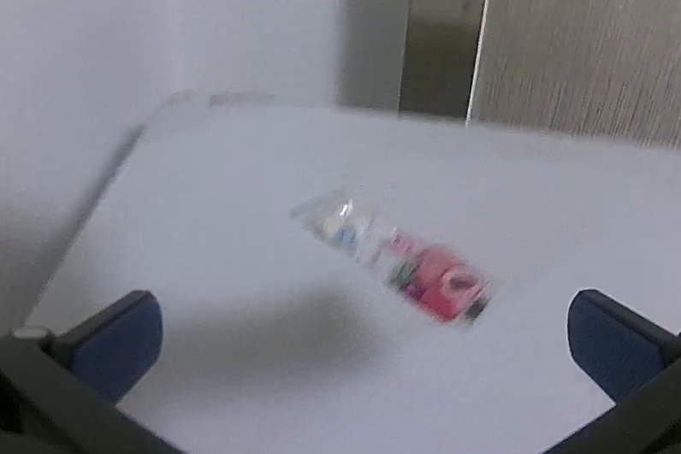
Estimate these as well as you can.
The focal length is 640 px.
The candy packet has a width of 27 millimeters.
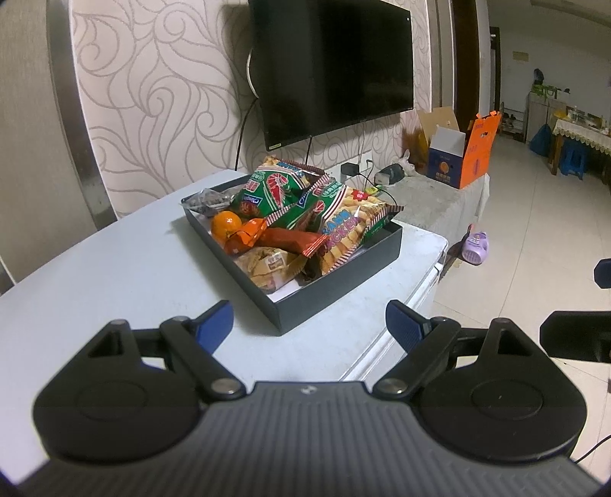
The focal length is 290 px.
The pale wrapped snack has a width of 45 millimeters.
